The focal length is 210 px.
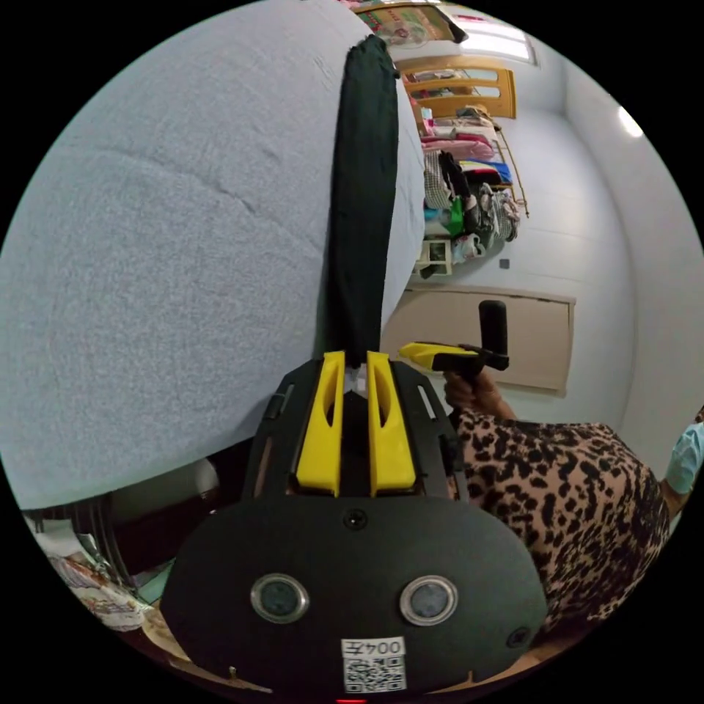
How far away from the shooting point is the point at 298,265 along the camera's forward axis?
0.254 m

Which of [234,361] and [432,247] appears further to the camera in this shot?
[432,247]

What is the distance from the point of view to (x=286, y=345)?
262 mm

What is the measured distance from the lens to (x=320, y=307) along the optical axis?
312 millimetres

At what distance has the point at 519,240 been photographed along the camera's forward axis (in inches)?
85.20

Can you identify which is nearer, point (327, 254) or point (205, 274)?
point (205, 274)

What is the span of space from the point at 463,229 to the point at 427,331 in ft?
5.071

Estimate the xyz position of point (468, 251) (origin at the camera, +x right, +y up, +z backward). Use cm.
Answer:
(143.7, 137.2, -221.3)

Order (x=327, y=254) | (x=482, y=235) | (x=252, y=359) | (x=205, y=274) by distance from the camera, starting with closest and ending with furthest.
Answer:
(x=205, y=274), (x=252, y=359), (x=327, y=254), (x=482, y=235)

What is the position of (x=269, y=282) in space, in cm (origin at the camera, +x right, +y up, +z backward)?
(-10.0, 8.9, -21.8)

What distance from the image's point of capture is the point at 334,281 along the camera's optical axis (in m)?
0.325

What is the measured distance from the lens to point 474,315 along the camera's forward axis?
8.627ft

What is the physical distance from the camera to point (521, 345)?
2377 millimetres

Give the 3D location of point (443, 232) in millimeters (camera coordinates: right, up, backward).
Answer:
(1096, 1596, -2200)

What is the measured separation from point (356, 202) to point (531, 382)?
329.2 centimetres

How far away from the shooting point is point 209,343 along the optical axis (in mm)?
169

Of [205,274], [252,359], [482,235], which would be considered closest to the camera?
[205,274]

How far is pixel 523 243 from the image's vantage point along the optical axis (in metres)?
2.149

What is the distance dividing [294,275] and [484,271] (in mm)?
3213

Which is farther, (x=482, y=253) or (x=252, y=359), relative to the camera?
(x=482, y=253)

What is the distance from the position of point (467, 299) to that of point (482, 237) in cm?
90.3

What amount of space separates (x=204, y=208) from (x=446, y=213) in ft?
8.839

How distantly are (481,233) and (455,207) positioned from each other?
19.89 inches
